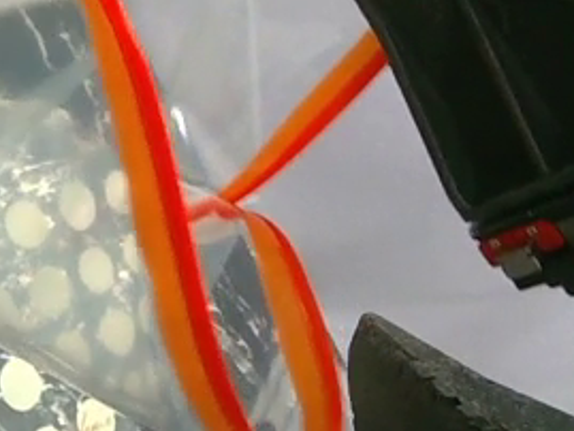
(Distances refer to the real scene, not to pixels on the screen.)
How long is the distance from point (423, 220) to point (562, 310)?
0.153 m

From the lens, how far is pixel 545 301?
834mm

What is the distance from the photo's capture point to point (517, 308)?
844mm

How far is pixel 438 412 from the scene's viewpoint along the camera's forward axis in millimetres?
104

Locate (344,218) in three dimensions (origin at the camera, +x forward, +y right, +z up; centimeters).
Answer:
(83.7, 5.3, -0.3)

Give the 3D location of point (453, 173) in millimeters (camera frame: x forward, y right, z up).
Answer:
(214, 39, 10)

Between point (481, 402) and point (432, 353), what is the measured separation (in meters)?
0.019

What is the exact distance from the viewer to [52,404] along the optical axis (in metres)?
0.474

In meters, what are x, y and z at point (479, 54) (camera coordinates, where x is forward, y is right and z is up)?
(0.203, 0.043, 0.037)

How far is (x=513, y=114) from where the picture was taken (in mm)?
203

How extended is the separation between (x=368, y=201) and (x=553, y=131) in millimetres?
623

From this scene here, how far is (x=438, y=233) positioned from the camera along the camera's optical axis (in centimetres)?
82.4

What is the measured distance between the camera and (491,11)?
7.78 inches

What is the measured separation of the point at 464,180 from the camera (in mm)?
215

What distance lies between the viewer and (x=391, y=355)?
12.3cm
